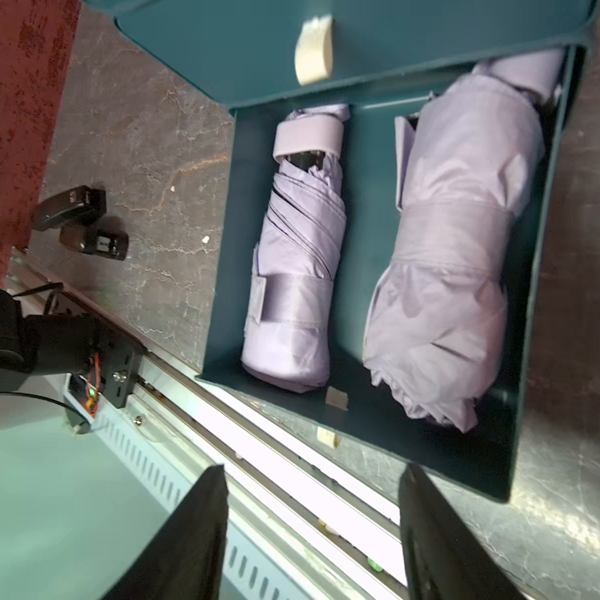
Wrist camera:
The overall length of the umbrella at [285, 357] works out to 0.176 metres.
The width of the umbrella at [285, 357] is 0.055 metres.
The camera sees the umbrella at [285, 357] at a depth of 0.213 metres.
